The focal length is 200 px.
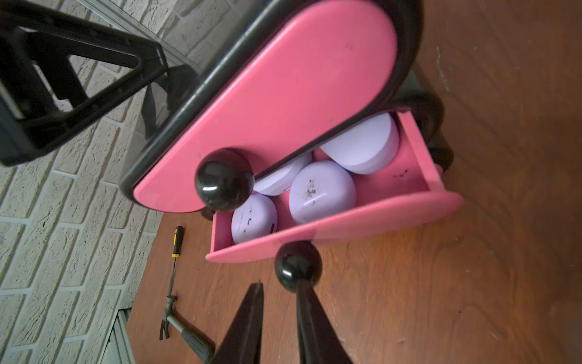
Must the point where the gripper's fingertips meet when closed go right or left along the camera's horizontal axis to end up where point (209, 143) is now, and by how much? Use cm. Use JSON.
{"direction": "left", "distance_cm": 3.7}

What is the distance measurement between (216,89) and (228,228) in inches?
4.95

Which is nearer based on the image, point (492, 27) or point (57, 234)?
point (492, 27)

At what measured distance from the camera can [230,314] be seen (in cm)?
28.7

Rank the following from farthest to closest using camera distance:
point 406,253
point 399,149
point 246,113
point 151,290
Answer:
point 151,290 > point 406,253 > point 399,149 > point 246,113

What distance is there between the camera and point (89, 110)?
12.5 cm

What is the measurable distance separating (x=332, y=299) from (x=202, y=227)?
29.2 centimetres

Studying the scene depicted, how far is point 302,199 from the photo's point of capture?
0.14 metres

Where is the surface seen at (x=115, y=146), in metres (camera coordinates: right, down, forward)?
(-0.456, -0.083, 0.555)

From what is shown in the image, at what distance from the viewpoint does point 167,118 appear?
0.10m

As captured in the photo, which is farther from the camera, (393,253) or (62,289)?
(62,289)

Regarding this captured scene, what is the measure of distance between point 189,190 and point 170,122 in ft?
0.17

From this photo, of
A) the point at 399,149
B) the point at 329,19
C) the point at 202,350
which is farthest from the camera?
the point at 202,350

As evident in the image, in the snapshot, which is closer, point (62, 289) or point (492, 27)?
point (492, 27)

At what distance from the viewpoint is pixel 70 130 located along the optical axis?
119 millimetres

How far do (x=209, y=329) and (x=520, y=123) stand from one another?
0.41 metres

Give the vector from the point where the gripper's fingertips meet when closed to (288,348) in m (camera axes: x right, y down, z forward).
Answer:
(0.005, 0.116, 0.120)

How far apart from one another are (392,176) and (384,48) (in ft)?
0.24

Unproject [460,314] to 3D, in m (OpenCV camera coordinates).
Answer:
(0.121, 0.086, 0.139)

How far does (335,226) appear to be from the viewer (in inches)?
4.34

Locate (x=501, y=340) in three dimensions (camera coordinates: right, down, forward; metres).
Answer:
(0.134, 0.092, 0.125)

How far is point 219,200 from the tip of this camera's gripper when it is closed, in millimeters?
52

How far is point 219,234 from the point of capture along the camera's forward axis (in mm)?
175

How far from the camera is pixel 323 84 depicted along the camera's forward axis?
7.7cm

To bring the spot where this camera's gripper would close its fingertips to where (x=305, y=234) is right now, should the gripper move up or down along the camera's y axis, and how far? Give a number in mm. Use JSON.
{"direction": "up", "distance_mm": 21}

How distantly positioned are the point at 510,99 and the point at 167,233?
616 millimetres

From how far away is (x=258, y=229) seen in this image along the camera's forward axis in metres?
0.16
